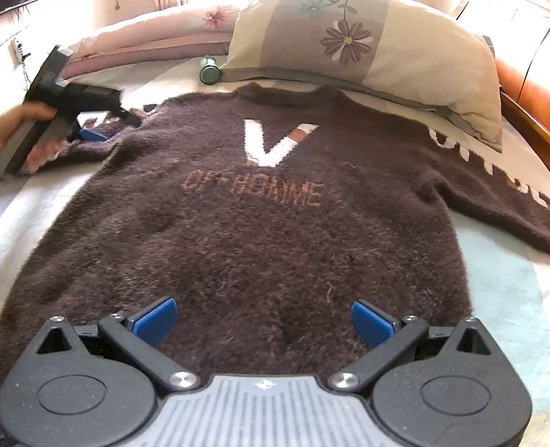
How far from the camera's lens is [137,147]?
13.32 inches

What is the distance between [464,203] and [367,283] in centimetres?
18.8

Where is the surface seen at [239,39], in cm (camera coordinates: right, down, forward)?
(-8.0, -44.1, 54.1)

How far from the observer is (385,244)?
23.9cm

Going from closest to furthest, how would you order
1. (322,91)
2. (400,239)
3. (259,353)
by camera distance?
(259,353), (400,239), (322,91)

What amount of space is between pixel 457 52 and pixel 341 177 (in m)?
0.51

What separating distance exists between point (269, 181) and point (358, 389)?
0.26m

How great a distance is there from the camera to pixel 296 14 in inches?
18.83

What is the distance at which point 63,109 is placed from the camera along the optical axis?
0.22m

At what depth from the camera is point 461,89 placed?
0.46 meters

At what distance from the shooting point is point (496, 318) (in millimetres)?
188

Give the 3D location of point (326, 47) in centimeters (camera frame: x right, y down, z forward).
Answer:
(11.3, -38.2, 49.6)

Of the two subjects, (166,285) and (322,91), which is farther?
(322,91)

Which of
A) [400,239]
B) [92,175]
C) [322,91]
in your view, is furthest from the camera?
[322,91]

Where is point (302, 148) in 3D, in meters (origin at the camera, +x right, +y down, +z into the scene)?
(0.035, -0.095, 0.338)

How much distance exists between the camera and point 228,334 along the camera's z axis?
0.18 metres

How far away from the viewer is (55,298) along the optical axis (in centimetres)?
18.5

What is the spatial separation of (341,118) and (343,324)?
1.060ft

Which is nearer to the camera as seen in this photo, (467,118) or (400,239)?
(400,239)

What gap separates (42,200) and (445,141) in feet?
2.08

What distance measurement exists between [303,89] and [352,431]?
1.907 feet

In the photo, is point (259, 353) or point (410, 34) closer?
point (259, 353)

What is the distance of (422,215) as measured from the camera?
25.3 cm
